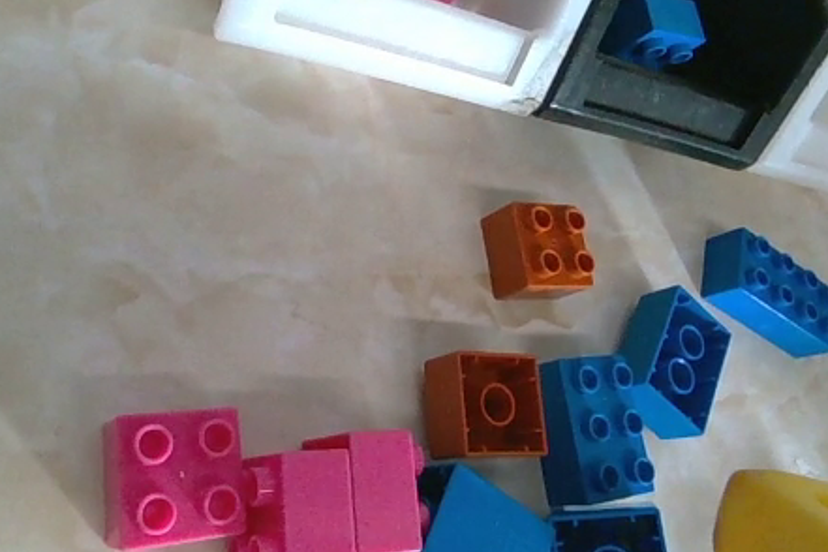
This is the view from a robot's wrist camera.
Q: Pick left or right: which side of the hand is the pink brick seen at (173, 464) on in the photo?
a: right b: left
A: b
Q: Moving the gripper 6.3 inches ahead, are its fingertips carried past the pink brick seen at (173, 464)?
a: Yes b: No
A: a
